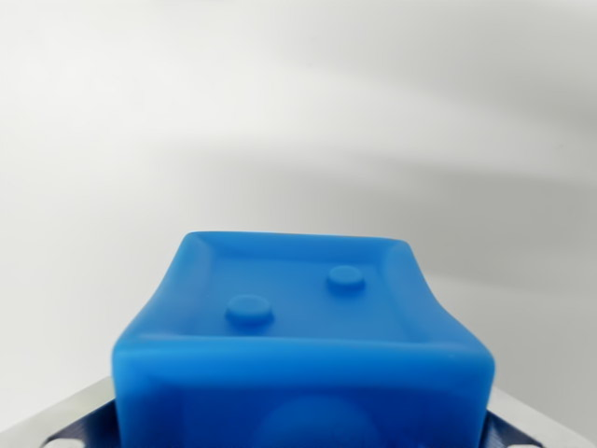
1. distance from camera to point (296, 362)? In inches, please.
Roughly 2.8 inches.
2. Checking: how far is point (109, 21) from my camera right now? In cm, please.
Roughly 21.7 centimetres.
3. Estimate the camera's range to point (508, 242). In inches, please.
Roughly 9.8 inches.
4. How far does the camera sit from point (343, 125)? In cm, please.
Roughly 23.1 centimetres.
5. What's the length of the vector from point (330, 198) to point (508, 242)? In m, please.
Roughly 0.097 metres.
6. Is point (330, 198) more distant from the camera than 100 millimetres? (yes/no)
Yes.
